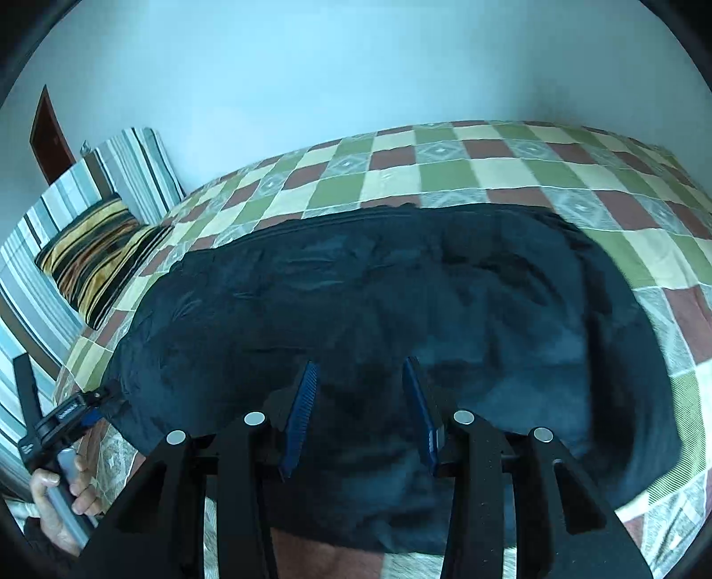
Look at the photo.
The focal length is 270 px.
(1) Estimate how far from the lens the spot at pixel (586,338) is. Measure in cm. Digits only.
Solution: 12.4
(2) Measure the spot at pixel (174,168) to the spot at pixel (147,281), straight line. Measure in cm. Digits only.
Solution: 73.8
(3) The spot at pixel (588,293) and the spot at pixel (236,490): distance (cm)? Digits only.
Solution: 21.2
(4) camera to the spot at pixel (348,197) distance pls
Measure in cm. Digits only.
Solution: 44.3
(5) I'm checking: the spot at pixel (236,490) further than 2 cm from the camera?
Solution: Yes
(6) What's the camera's distance to the spot at pixel (536,192) (cm)? Digits only.
Solution: 32.3
(7) How much distance separates the camera from the spot at pixel (588,293) (cm)? Digits only.
Solution: 13.7
(8) Can you measure the spot at pixel (586,338) to the spot at pixel (536,192) (cm)? Digits only.
Solution: 29.9
